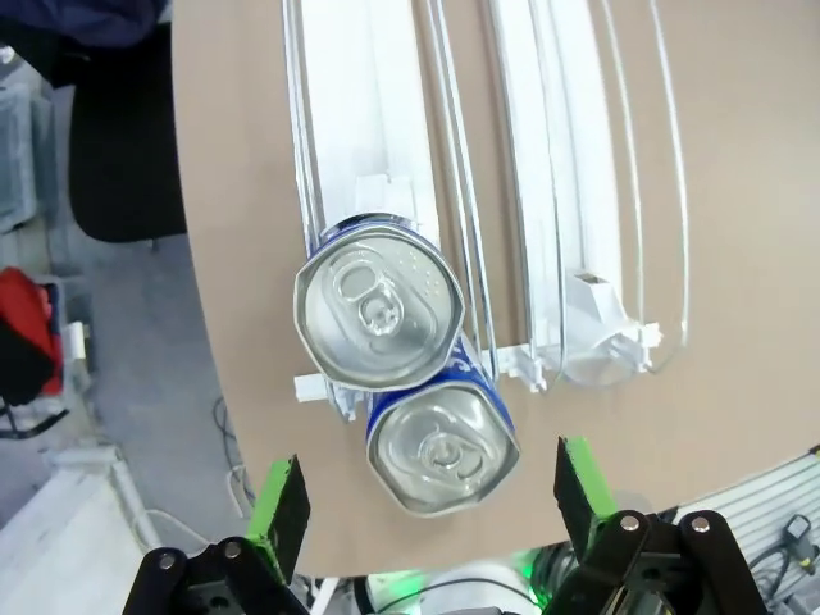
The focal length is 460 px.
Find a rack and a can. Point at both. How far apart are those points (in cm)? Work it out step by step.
Rack: at (579, 217), depth ≈ 27.0 cm
Can: at (377, 294), depth ≈ 13.6 cm
Gap across the image ≈ 12.7 cm
Depth gap = 27.0 - 13.6 = 13.4 cm
Distance = √(gap across the image² + depth gap²) = √(12.7² + 13.4²) = 18.5 cm
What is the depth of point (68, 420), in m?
1.204
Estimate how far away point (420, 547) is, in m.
0.331
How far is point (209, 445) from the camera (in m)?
1.261
